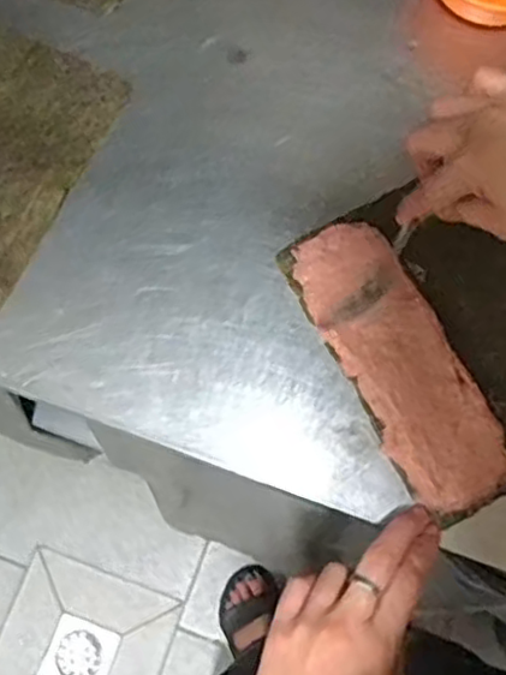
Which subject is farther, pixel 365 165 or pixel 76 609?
pixel 76 609

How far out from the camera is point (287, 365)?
48.1cm

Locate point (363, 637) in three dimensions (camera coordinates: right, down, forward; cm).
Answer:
(5.6, 15.3, 40.1)

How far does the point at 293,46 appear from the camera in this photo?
0.55 meters

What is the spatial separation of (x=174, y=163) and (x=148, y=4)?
130 mm

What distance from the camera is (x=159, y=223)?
0.51 meters

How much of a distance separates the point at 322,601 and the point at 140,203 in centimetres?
27.2

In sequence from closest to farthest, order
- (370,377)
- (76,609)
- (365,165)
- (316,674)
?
(316,674)
(370,377)
(365,165)
(76,609)

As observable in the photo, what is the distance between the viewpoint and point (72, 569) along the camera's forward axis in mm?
1221

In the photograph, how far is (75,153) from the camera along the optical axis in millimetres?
518

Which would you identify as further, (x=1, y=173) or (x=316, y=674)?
(x=1, y=173)

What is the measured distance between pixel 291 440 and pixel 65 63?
305mm

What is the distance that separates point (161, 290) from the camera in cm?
49.5

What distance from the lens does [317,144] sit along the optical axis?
0.53m

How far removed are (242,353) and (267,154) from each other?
0.470 ft

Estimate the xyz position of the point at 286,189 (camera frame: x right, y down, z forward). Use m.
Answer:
(0.023, -0.100, 0.517)

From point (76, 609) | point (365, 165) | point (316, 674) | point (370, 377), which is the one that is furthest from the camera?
point (76, 609)

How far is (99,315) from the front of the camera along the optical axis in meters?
0.49

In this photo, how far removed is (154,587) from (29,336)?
82.4 cm

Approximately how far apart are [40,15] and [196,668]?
96.4cm

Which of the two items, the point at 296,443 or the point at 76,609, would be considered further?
the point at 76,609

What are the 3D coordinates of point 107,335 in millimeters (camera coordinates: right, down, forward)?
(-92, -1, 488)

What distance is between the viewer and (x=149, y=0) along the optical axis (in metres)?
0.55
